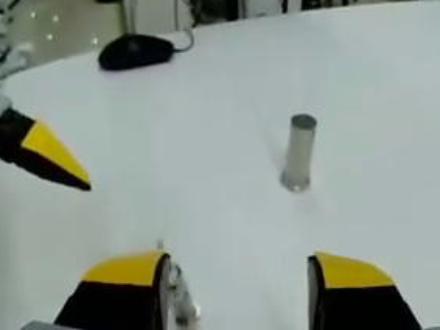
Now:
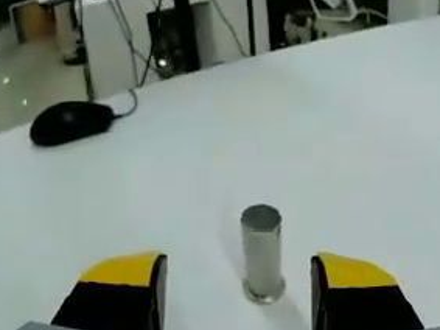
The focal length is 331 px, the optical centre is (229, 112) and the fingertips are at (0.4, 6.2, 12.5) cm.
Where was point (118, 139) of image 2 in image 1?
[176, 71]
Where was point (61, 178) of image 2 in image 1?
[126, 100]
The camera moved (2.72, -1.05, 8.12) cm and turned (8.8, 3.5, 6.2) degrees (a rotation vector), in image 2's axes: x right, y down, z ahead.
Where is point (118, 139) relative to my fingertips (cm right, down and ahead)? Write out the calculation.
Same point in image 1: (176, 71)
Lens distortion: too large to triangulate
Depth by eye ≈ 35.1 cm
Right of the camera ≈ -12.2 cm
Down from the camera ≈ 3.0 cm
Offset = (right, down, depth) - fingertips = (-12.2, 3.0, 35.1) - (0.4, 6.2, 12.5) = (-12.6, -3.2, 22.6) cm
Is that point where the fingertips would close? no
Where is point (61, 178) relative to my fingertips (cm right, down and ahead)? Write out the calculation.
Same point in image 1: (126, 100)
Lens distortion: too large to triangulate
Depth by eye ≈ 29.2 cm
Right of the camera ≈ -16.6 cm
Down from the camera ≈ 6.5 cm
Offset = (right, down, depth) - fingertips = (-16.6, 6.5, 29.2) - (0.4, 6.2, 12.5) = (-17.0, 0.3, 16.7) cm
Is that point where the fingertips would close? no
